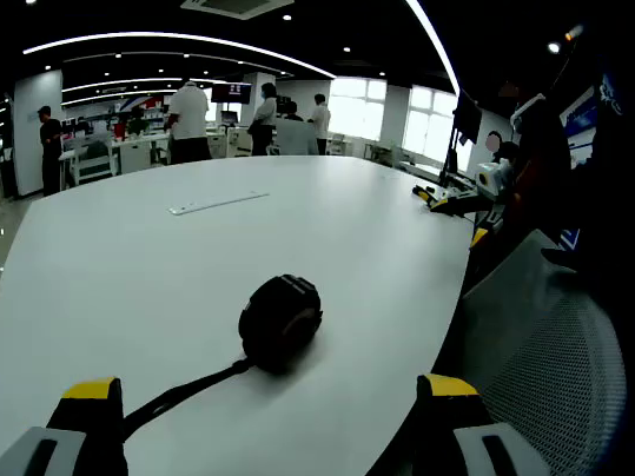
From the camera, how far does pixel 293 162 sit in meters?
1.253

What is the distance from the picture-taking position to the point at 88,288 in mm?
255

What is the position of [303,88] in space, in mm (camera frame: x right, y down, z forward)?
(-276, -4494, 6563)

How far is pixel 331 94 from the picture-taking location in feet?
20.334

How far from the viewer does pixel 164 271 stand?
33.2cm

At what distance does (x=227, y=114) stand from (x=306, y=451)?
20.798ft

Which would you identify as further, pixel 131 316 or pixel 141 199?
pixel 141 199

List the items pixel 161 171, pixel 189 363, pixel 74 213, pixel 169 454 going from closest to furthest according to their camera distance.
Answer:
pixel 169 454 → pixel 189 363 → pixel 74 213 → pixel 161 171

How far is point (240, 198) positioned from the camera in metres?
0.656

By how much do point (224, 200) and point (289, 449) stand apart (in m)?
0.591

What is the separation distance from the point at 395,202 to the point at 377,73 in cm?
599.1

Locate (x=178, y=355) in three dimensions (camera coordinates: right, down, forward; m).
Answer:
(-0.146, 0.125, 0.215)

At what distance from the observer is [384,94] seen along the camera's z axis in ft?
17.192

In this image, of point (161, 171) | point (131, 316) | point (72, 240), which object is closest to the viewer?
point (131, 316)

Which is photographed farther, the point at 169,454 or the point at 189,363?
the point at 189,363

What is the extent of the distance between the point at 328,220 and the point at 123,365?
1.675 ft

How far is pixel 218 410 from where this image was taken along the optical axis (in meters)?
0.174

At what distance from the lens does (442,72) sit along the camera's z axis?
4.127 m

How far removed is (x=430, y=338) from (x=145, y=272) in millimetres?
436

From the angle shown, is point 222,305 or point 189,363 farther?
point 222,305

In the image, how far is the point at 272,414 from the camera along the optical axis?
18.4 cm

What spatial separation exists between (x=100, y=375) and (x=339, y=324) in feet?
0.969

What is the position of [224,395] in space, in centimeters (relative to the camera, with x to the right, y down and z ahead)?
(-8.4, 14.9, 19.0)
